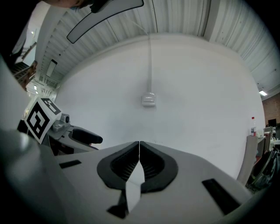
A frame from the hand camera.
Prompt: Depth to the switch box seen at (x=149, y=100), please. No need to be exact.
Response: Approximately 39 cm

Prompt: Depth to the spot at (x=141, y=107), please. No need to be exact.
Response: Approximately 44 cm

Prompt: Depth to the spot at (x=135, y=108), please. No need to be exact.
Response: Approximately 45 cm

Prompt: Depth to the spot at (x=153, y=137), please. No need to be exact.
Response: Approximately 38 cm

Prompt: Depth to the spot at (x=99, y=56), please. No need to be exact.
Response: Approximately 81 cm

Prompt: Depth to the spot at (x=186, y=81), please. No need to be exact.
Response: Approximately 40 cm

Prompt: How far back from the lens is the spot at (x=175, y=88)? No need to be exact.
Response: Approximately 41 cm

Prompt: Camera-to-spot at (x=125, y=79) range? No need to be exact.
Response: Approximately 53 cm

